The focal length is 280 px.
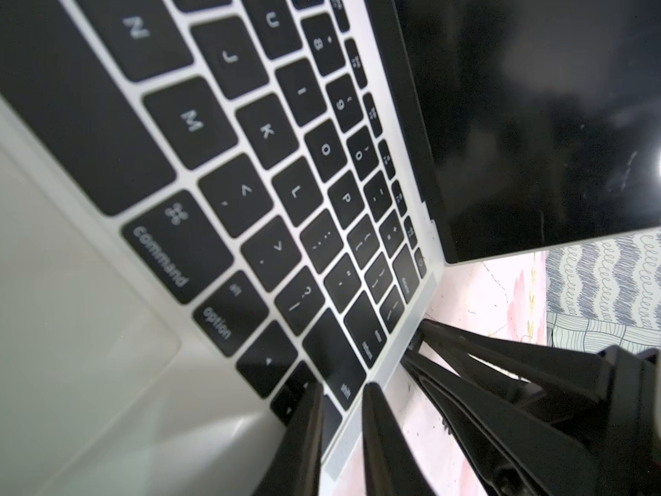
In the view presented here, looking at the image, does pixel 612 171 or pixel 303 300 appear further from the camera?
pixel 612 171

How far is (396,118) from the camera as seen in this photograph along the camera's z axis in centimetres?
12.7

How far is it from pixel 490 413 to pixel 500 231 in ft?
0.265

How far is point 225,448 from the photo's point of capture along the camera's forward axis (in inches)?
2.91

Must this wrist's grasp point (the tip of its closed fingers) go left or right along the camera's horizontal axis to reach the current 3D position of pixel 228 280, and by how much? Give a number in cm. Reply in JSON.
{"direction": "left", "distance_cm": 3.0}

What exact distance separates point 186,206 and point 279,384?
0.179 ft

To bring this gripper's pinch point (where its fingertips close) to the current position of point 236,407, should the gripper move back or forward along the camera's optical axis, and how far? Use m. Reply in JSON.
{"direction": "back", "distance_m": 0.020}

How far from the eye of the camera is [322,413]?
0.091 m

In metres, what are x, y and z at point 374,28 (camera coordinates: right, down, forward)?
(0.019, -0.087, 0.115)

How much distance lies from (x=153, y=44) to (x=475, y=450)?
0.621ft

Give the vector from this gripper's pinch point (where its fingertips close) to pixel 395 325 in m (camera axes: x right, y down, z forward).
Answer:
(0.027, -0.014, 0.037)

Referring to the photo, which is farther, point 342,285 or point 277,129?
point 342,285

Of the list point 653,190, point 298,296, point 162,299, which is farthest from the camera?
point 653,190

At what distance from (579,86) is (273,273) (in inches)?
5.23

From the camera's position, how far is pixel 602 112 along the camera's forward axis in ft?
0.340

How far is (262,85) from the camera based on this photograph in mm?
76

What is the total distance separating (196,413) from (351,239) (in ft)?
0.223

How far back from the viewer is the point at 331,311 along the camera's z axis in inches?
3.97

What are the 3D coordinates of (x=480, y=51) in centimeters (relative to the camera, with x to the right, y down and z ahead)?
(6.1, -7.4, 10.8)

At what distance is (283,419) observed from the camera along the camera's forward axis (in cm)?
8.7

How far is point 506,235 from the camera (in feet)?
0.466

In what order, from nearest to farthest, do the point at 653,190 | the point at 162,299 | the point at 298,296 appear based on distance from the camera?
the point at 162,299
the point at 298,296
the point at 653,190

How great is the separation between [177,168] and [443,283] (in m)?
0.179

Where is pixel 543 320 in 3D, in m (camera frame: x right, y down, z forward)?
(0.436, 0.139, 0.552)

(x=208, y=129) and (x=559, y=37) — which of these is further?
(x=559, y=37)

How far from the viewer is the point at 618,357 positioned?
11.7 centimetres

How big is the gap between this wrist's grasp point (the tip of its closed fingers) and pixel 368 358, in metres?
0.026
